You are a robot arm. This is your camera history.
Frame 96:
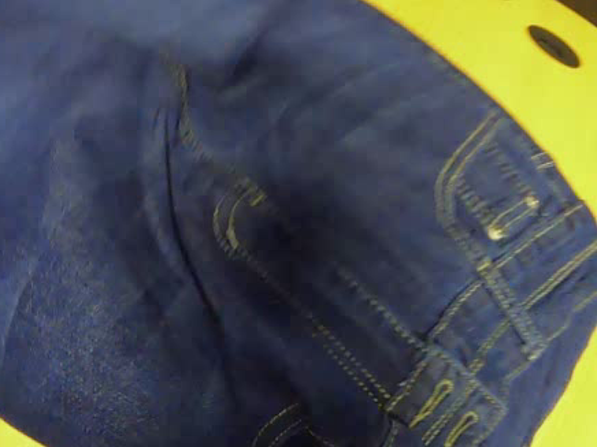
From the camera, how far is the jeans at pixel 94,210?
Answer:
about 15.9 centimetres
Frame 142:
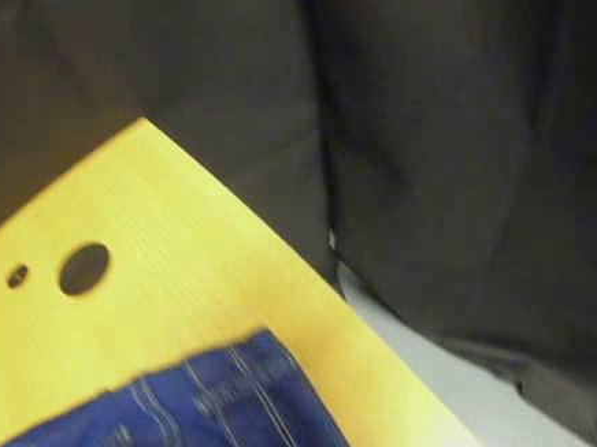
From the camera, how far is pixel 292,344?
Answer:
about 25.8 centimetres
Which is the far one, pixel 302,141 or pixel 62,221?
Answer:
pixel 302,141
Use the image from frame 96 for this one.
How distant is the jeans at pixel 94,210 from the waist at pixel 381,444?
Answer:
about 14.7 centimetres
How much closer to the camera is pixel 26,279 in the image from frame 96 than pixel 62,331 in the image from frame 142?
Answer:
14.2 centimetres
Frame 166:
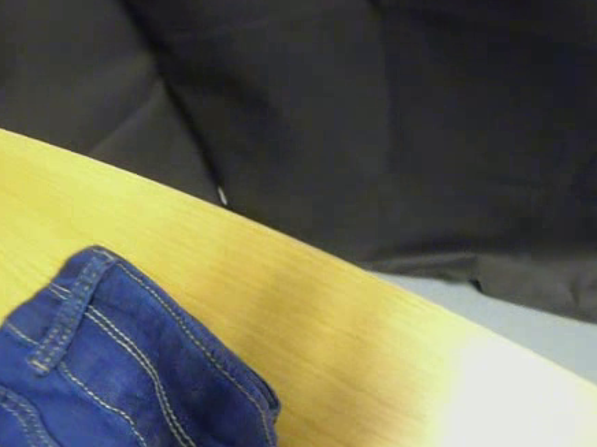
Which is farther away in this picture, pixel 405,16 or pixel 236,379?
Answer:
pixel 405,16
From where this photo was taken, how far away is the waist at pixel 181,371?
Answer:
about 14.3 centimetres
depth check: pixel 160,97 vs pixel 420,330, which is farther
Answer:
pixel 160,97
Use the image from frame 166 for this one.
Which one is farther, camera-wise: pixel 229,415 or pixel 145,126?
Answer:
pixel 145,126
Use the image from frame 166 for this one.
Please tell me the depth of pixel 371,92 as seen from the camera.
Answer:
about 44.2 centimetres
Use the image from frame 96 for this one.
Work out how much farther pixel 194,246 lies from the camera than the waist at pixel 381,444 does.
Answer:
about 2.6 centimetres
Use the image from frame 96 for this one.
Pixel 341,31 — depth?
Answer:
about 20.6 centimetres
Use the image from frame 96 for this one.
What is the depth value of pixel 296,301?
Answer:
about 15.5 centimetres
